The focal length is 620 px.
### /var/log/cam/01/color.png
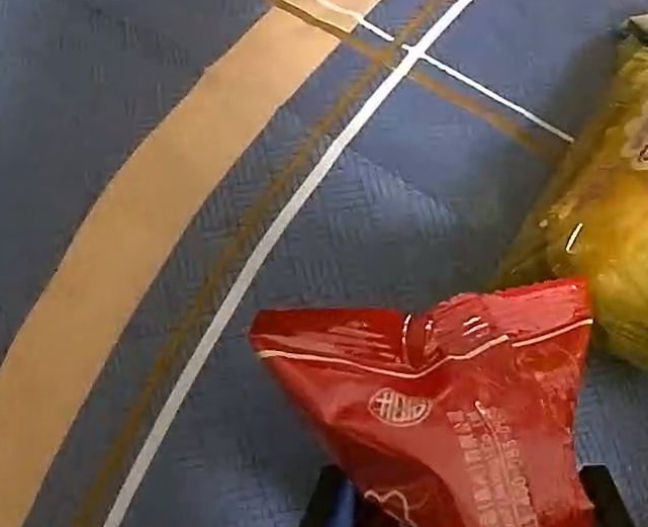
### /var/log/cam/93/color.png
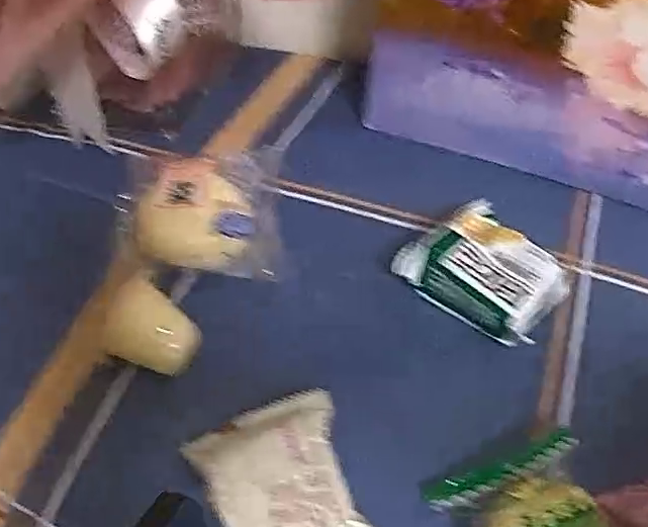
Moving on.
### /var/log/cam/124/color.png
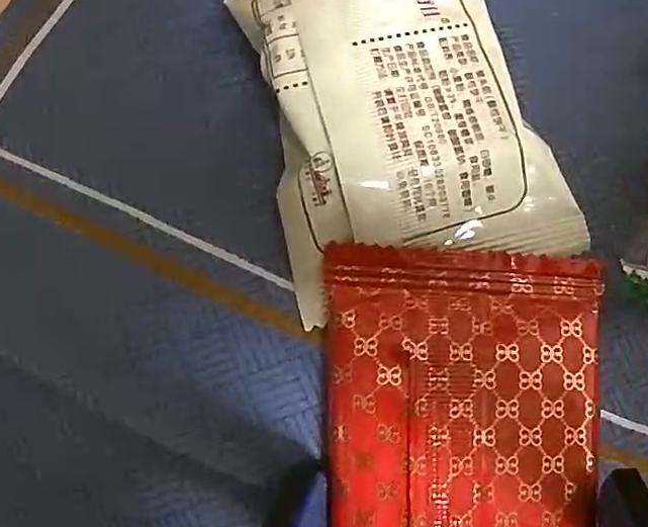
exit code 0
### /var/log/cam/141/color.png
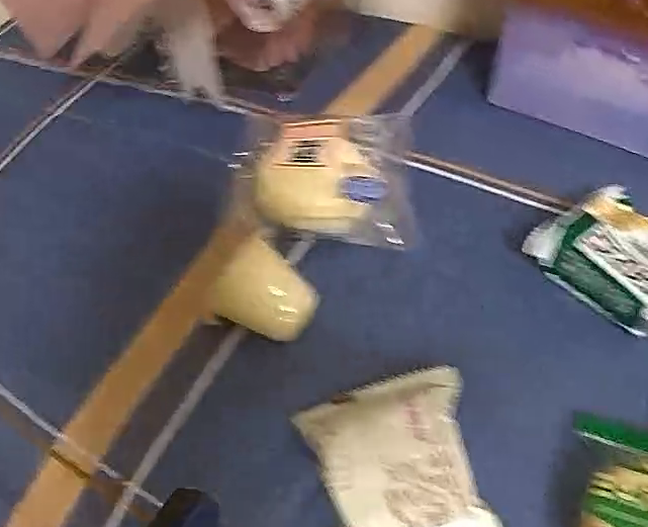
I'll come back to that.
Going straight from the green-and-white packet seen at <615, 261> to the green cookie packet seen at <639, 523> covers 4.8 inches.
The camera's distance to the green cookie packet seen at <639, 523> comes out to 7.3 inches.
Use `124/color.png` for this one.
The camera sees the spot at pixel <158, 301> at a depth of 5.2 inches.
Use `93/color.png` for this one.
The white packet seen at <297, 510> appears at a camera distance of 8.8 inches.
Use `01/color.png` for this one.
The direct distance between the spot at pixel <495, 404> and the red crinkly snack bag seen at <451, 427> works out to 0.4 inches.
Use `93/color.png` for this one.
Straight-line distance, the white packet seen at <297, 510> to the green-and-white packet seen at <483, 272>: 5.6 inches.
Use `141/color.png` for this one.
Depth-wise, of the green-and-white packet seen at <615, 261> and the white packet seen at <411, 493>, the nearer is the white packet.
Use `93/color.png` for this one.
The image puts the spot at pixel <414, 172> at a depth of 15.0 inches.
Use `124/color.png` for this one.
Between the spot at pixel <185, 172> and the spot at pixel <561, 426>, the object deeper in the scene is the spot at pixel <185, 172>.
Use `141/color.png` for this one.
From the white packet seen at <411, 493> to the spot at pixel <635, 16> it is 11.0 inches.
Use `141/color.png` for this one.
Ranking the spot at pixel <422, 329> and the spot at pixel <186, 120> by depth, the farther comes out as the spot at pixel <186, 120>.
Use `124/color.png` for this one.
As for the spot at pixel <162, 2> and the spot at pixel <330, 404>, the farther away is the spot at pixel <162, 2>.
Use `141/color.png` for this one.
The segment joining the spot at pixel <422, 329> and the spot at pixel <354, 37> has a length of 10.5 inches.
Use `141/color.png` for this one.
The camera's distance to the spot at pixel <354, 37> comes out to 17.7 inches.
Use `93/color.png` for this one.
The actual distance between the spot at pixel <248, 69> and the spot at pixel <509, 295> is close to 11.5 inches.
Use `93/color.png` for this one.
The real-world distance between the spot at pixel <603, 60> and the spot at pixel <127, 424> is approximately 12.5 inches.
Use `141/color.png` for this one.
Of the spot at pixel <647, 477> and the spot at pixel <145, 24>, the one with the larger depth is the spot at pixel <145, 24>.
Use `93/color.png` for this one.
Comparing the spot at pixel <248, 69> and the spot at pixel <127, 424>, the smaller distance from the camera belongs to the spot at pixel <127, 424>.
